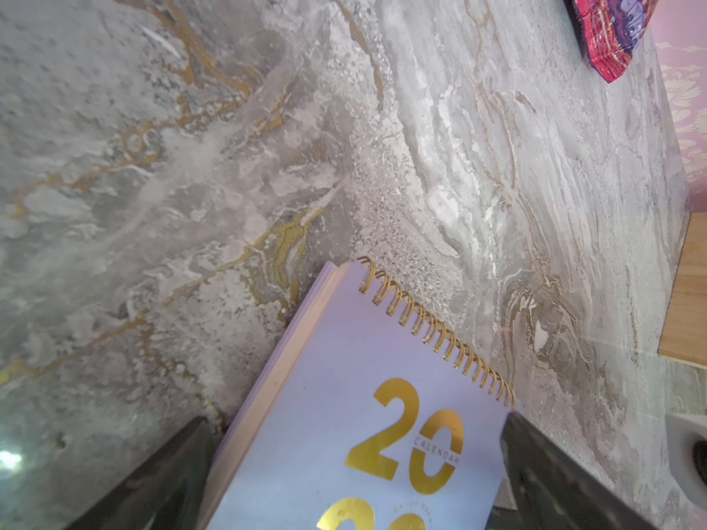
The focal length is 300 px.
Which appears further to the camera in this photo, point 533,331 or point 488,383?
point 533,331

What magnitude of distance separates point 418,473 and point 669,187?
442 millimetres

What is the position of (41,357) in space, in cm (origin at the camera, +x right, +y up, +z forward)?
(-7.9, -2.2, 7.7)

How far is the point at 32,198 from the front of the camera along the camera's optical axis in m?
0.074

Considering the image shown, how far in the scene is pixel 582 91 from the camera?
0.216 meters

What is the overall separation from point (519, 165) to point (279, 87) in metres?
0.149

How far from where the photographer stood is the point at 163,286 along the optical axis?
0.090m

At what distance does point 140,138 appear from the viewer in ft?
0.275

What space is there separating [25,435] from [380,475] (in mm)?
111

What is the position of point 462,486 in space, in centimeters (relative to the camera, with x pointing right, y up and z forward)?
(5.5, -10.4, 15.0)

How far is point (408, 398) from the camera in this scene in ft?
0.412

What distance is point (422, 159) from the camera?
0.455ft

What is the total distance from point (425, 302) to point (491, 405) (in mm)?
66

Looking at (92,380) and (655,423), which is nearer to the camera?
(92,380)

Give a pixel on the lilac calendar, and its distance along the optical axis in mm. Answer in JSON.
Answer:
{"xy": [327, 458], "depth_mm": 107}

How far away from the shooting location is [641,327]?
0.326 m

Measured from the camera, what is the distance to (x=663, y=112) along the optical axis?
0.313 metres

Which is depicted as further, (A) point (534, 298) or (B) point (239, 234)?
(A) point (534, 298)
